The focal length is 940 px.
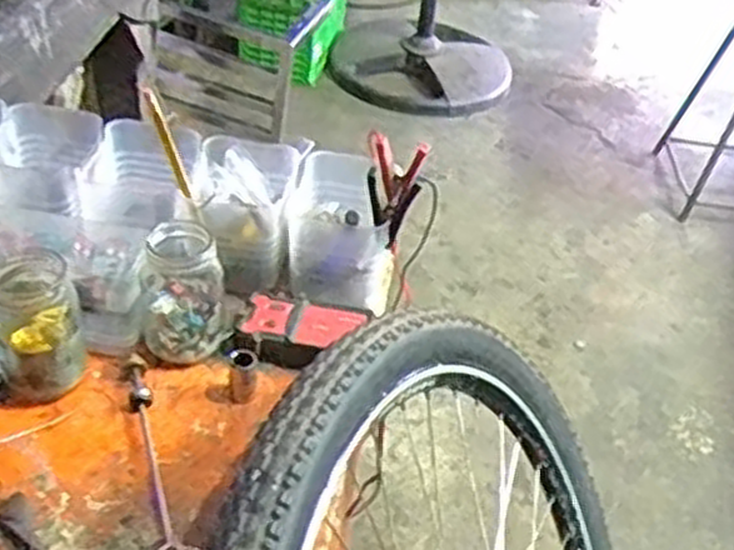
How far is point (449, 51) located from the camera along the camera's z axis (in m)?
2.106

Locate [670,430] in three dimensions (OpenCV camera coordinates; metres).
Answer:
(0.454, 0.232, 1.391)

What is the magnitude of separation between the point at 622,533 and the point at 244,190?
0.724 m

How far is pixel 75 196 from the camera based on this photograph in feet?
2.654

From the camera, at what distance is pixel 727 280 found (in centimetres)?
166.8

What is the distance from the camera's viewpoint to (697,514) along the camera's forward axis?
50.31 inches

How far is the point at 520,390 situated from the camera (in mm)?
885

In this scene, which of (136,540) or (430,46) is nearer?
(136,540)

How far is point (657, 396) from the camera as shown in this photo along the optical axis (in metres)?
1.436

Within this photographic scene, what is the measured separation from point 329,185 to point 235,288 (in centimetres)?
12.4

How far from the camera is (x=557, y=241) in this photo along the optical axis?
5.575ft

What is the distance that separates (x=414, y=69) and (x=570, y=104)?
1.199 feet

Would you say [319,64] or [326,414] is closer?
[326,414]

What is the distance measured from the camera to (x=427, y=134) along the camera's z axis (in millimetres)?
1963

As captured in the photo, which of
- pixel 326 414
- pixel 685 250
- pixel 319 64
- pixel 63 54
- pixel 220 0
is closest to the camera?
pixel 326 414

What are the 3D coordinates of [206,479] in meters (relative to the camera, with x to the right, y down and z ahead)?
(-0.113, 0.145, 0.674)

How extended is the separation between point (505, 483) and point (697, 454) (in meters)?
0.614

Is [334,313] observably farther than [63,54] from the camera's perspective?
No

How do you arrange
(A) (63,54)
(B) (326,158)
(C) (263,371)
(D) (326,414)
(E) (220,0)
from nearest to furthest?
(D) (326,414), (C) (263,371), (B) (326,158), (A) (63,54), (E) (220,0)

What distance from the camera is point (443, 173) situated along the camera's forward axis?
1854mm

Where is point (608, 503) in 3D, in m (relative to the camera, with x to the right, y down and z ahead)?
(0.329, 0.311, 1.274)

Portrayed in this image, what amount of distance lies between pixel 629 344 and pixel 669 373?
0.266 ft

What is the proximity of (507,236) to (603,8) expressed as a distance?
1.068 m
